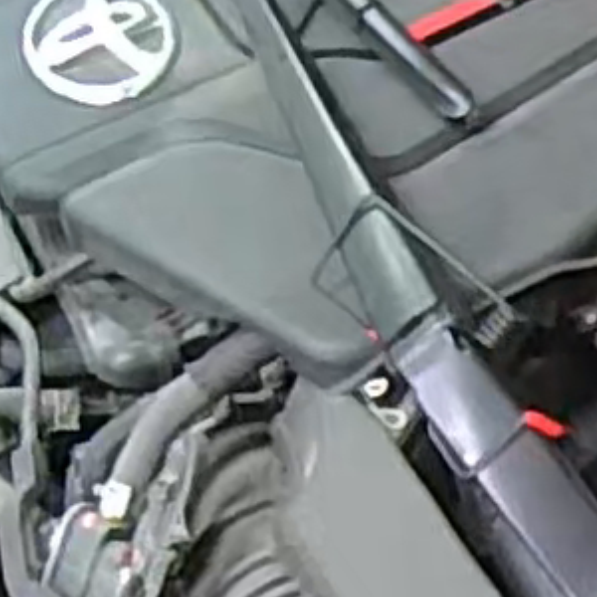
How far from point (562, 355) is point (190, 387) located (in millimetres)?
187

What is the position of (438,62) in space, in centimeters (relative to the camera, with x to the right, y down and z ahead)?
(6.1, -10.3, 58.4)

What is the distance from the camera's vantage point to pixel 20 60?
67.4 centimetres

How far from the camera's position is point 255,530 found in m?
0.557

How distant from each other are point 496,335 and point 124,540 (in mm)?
176

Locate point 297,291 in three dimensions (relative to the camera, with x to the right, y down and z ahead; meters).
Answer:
(0.000, -0.003, 0.528)

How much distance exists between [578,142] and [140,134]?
0.202 m

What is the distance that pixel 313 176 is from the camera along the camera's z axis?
1.807ft

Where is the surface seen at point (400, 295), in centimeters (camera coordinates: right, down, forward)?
(4.0, -0.1, 52.2)

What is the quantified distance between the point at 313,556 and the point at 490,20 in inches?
10.47

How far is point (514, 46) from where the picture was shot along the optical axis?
0.606m

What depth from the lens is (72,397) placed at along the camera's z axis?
656 millimetres

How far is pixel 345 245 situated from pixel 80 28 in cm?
23.2

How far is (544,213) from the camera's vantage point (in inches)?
21.20

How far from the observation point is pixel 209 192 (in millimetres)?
568

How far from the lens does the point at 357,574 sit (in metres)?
0.490

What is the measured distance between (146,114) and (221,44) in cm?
6.1

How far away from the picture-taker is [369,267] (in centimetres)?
52.6
